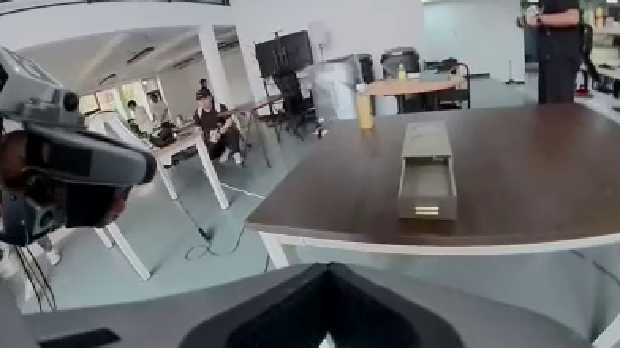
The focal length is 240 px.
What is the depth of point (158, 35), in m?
3.83
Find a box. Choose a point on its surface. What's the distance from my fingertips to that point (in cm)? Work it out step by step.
Where the fingertips would meet: at (312, 260), depth ≈ 10.7 cm
Box: at (427, 170), depth ≈ 55.7 cm
Ahead = object depth - fingertip depth = 55.7 - 10.7 = 45.0 cm
Right of the fingertips ≈ 25.2 cm
Down from the fingertips ≈ -0.1 cm
Total distance = √(ahead² + right² + down²) = √(45.0² + 25.2² + (-0.1)²) = 51.6 cm
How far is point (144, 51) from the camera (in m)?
4.26
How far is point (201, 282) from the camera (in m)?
1.31
